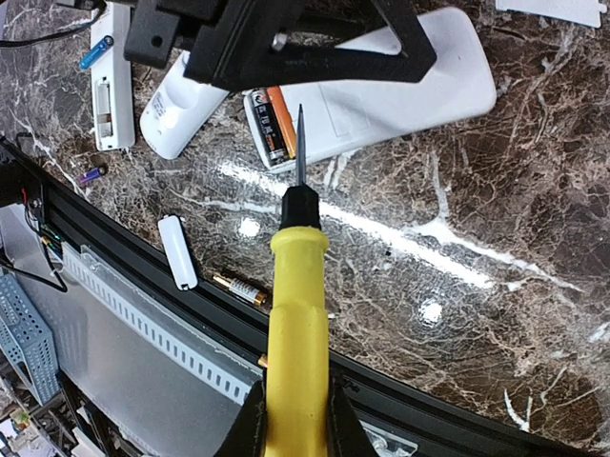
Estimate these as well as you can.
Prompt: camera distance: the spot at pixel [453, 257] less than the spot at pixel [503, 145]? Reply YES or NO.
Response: NO

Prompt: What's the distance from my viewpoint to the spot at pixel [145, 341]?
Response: The spot at pixel [145, 341] sits about 32.6 cm away.

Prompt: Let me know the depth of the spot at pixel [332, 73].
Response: About 10.2 cm.

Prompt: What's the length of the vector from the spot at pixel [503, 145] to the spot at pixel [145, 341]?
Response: That's roughly 37.3 cm.

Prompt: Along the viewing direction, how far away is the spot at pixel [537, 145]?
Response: 13.2 cm or so.

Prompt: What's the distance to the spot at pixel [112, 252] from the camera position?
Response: 31.5 cm from the camera.

